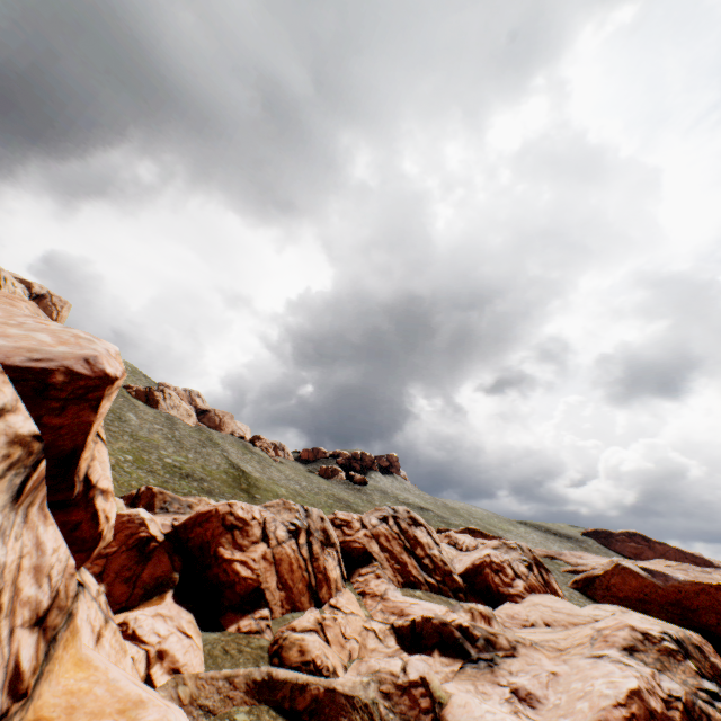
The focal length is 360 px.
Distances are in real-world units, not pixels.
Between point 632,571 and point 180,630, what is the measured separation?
54.3 metres

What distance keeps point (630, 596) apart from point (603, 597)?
10.2ft

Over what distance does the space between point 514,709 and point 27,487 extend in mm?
24368

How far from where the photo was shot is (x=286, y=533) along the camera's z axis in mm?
29672

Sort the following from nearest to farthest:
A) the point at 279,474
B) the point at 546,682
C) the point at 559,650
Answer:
the point at 546,682
the point at 559,650
the point at 279,474

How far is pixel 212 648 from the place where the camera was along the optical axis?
20.5 meters

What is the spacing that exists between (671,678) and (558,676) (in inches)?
227

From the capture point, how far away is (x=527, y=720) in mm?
18000

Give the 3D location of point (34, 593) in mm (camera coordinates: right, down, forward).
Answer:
(-7209, 5142, 7969)

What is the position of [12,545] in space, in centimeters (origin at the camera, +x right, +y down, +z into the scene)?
(-718, 383, 745)

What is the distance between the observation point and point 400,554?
129 feet

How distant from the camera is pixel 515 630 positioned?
105 feet

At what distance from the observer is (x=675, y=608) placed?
4506 centimetres

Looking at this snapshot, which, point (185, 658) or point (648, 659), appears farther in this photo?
point (648, 659)

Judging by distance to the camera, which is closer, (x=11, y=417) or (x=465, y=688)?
(x=11, y=417)

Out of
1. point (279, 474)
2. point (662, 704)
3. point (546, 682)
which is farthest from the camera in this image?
point (279, 474)

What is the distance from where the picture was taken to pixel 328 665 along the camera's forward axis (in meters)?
20.8

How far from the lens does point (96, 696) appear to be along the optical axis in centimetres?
816

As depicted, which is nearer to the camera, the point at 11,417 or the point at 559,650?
the point at 11,417

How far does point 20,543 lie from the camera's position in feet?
25.3

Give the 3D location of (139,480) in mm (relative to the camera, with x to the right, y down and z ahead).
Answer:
(-27287, 14789, 44438)

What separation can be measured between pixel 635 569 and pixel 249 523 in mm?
51124

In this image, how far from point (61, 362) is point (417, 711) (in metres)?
23.2
